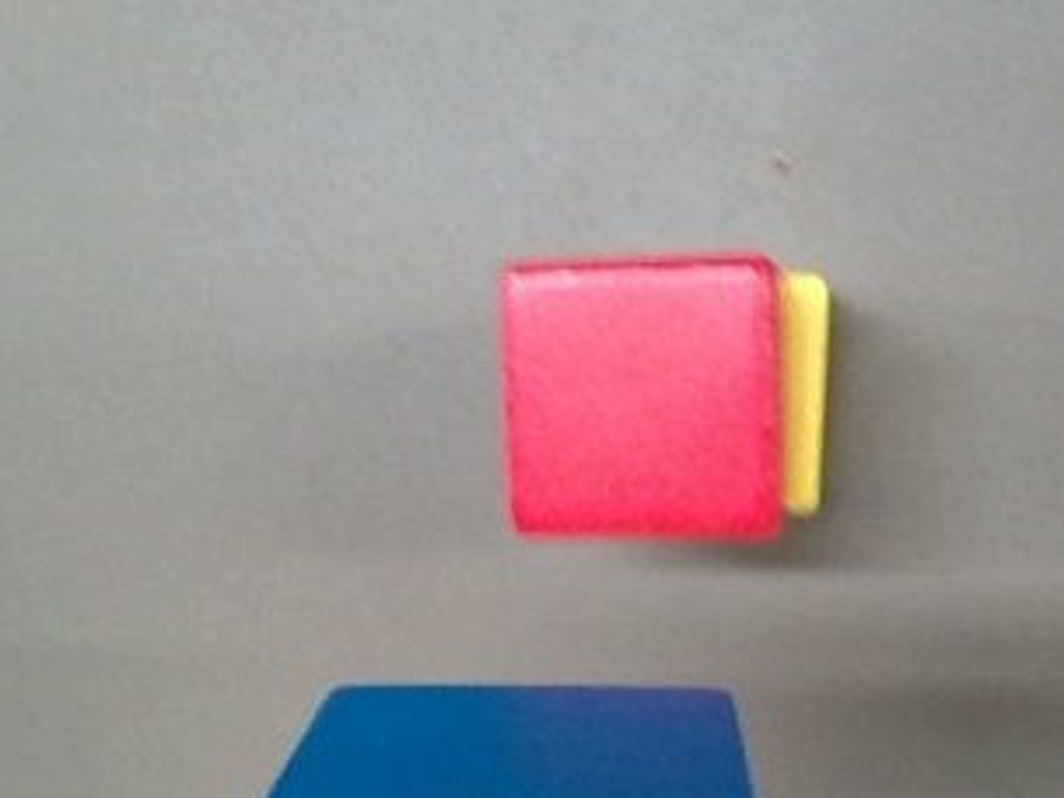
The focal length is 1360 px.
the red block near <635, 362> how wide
49 millimeters
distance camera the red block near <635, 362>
239 millimeters
